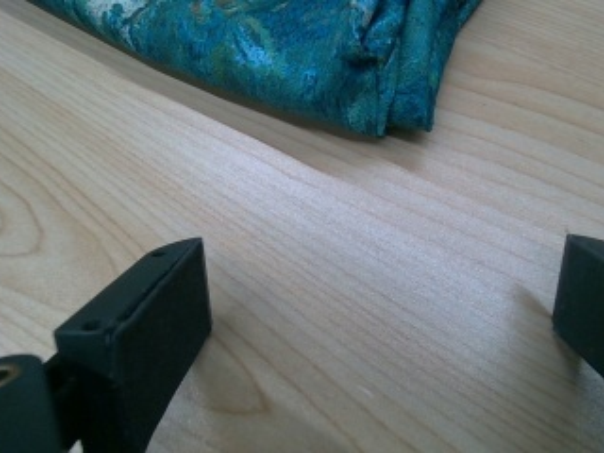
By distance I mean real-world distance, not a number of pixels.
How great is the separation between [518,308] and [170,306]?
0.080 metres

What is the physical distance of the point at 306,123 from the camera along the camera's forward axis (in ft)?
0.433

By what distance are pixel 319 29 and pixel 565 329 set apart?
3.98 inches

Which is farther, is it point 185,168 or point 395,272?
point 185,168

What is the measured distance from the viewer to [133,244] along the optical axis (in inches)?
4.60

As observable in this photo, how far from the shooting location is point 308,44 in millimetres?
116

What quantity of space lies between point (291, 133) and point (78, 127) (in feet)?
0.228

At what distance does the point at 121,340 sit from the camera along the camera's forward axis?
59 mm

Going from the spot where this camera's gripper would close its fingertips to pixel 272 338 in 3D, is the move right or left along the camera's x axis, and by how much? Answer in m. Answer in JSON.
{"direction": "left", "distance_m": 0.026}

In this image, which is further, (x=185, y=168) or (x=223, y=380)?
(x=185, y=168)

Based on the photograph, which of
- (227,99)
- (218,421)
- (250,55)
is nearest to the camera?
(218,421)

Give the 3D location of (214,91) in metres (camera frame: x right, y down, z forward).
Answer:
(-0.029, -0.046, 0.143)

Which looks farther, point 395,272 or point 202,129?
point 202,129

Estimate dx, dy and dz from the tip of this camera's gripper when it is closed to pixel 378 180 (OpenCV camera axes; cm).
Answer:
(0.3, -2.0, 0.8)

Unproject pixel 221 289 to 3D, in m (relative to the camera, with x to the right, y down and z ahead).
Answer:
(-0.020, 0.016, 0.108)

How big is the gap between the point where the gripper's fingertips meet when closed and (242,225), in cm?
3.7

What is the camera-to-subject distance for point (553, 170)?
11.5cm

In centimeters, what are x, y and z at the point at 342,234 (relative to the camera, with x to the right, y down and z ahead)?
(1.1, 0.2, 11.2)

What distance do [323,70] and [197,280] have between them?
0.065 meters

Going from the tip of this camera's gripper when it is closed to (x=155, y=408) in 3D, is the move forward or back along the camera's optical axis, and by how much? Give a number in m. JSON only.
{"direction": "back", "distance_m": 0.042}

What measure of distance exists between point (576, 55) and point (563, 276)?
0.333ft

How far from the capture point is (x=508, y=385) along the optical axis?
90mm

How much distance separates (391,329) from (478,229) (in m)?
0.037

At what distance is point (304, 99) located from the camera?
11.4 centimetres

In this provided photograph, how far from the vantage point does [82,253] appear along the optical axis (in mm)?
117

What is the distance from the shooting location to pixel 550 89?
0.130 m

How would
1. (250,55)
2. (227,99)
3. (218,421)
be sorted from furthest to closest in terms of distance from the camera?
(227,99)
(250,55)
(218,421)
